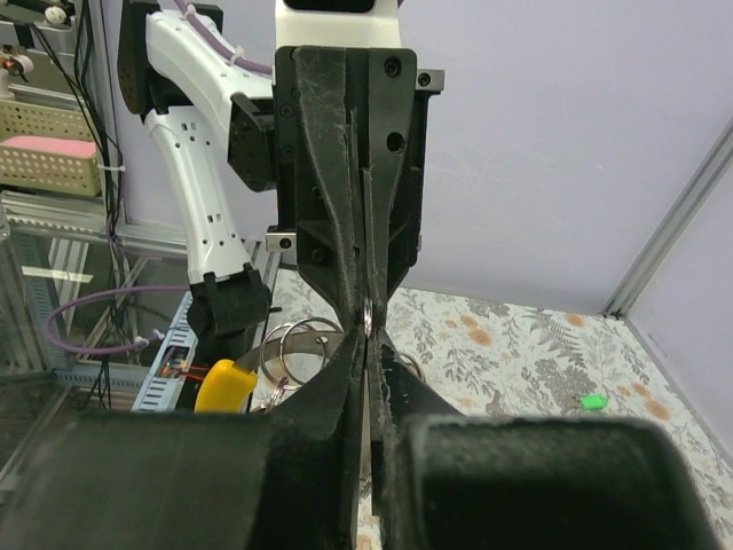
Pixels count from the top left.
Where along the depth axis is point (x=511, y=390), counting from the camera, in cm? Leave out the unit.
68.3
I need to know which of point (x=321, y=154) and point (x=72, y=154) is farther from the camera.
point (x=72, y=154)
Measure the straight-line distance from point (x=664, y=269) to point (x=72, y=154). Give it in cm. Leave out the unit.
113.4
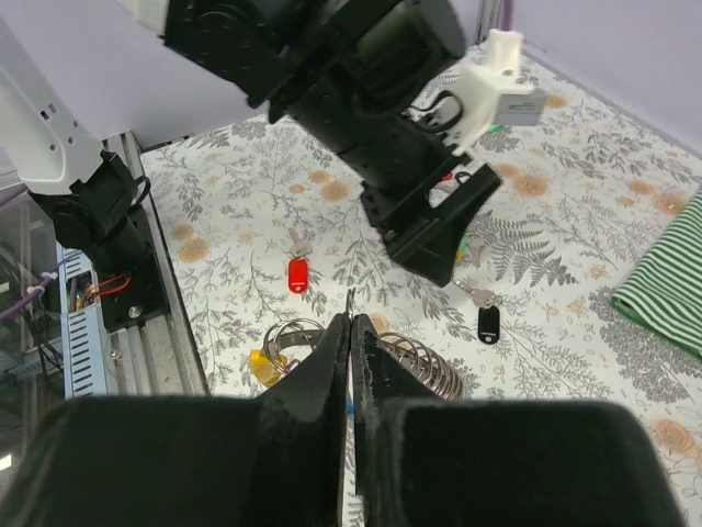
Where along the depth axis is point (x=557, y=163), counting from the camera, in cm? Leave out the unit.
60.2
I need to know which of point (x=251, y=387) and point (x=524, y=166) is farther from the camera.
point (x=524, y=166)
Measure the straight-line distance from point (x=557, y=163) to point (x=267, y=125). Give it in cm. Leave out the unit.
45.2
